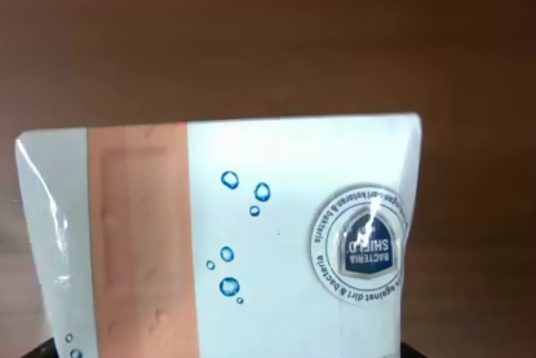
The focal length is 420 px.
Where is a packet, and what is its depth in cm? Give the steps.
Position in the image: (220, 226)
Edge pixels: (41, 288), (403, 275)
Apparent size = √((403 - 41)² + (288 - 275)²) = 362 px
Real size ≈ 7.2 cm
Depth = focal length · real size / apparent size = 420 · 7.2 / 362 = 8.4 cm
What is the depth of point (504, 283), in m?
0.236
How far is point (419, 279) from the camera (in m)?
0.242
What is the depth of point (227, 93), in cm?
26.8
